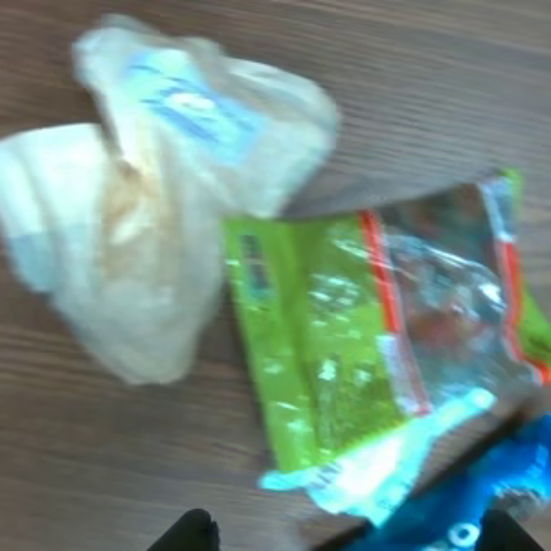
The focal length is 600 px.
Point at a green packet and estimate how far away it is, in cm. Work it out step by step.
Location: (392, 318)
Opposite edges: (247, 350), (520, 277)
Size in the image = √((520 - 247)² + (350 - 277)²) = 283 px
Real size ≈ 15.9 cm
Depth = focal length · real size / size in the image = 600 · 15.9 / 283 = 33.7 cm
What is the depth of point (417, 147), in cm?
35.7
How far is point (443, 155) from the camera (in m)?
0.358
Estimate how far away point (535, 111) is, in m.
0.358
